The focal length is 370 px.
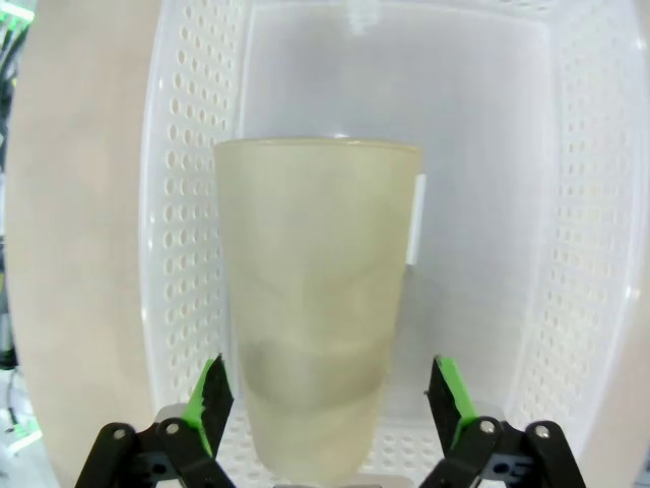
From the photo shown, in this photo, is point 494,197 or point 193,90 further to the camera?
point 494,197

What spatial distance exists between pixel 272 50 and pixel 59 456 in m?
0.43

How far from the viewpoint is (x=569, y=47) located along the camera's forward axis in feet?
0.55

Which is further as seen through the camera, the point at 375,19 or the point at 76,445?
the point at 76,445

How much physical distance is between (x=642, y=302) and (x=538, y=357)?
89 mm

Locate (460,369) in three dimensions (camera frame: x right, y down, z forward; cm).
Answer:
(8.2, 6.9, 20.7)

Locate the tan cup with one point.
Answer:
(316,295)

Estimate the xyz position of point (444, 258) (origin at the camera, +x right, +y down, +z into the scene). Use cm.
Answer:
(6.7, 0.1, 20.1)

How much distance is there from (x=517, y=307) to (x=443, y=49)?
158 millimetres

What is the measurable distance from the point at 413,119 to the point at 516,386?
0.575 feet

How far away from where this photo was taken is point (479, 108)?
7.33 inches

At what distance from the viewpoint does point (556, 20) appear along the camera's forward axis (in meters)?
0.17

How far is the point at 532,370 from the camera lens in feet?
0.66

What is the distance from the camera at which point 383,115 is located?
0.20 meters

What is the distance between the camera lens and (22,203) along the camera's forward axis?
0.801 feet

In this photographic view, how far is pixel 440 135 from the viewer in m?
0.19

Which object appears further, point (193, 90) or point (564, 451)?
point (193, 90)

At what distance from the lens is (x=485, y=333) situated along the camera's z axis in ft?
0.67
